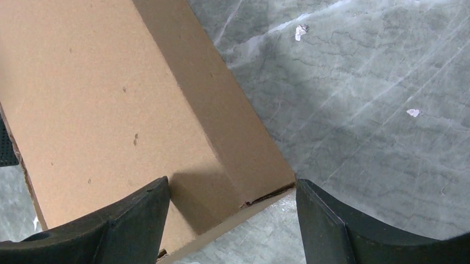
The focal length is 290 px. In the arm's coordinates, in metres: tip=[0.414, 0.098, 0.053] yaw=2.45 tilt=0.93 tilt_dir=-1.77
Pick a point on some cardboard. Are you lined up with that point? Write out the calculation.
Cardboard: at (127, 111)
Spot straight below the gripper: (233, 185)
Gap right in the picture ≈ -0.056 m
Gap up in the picture ≈ 0.038 m
Picture right, in the arm's axes = (cos(yaw), sin(yaw)) = (cos(2.45), sin(2.45)) = (-0.770, 0.638)
Picture up, in the arm's axes = (-sin(yaw), cos(yaw)) = (-0.638, -0.770)
Move = gap right × picture right + gap up × picture up = -0.056 × (-0.770, 0.638) + 0.038 × (-0.638, -0.770) = (0.019, -0.065) m
Target = tip + move = (0.414, 0.098) + (0.019, -0.065) = (0.433, 0.033) m
Distance to move = √(0.019² + (-0.065)²) = 0.068 m
Lined up (within 0.02 m)? 0.068 ≥ 0.02, so no
